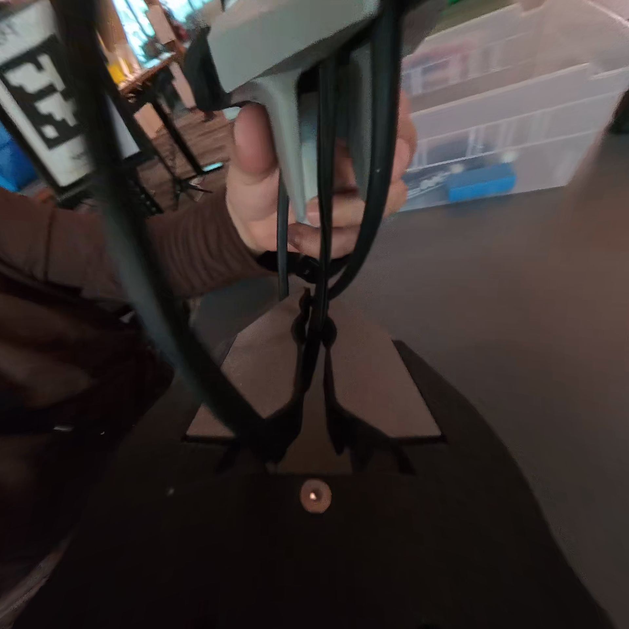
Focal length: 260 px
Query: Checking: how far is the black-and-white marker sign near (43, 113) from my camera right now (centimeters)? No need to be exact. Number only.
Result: 54
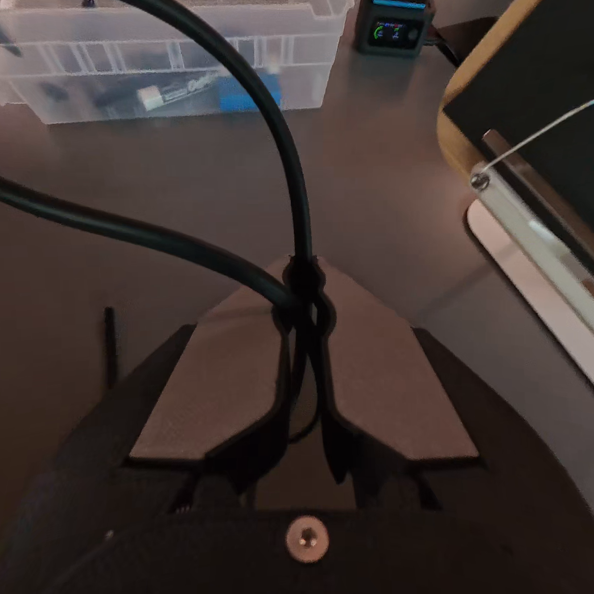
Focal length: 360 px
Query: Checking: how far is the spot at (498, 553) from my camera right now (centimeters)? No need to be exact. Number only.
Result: 5
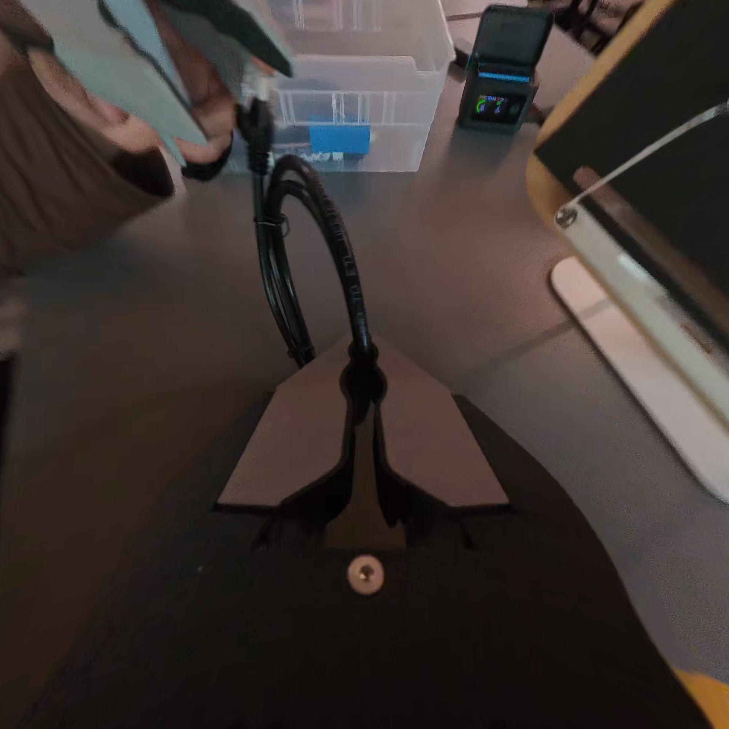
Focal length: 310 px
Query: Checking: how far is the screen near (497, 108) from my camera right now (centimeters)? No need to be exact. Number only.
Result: 35
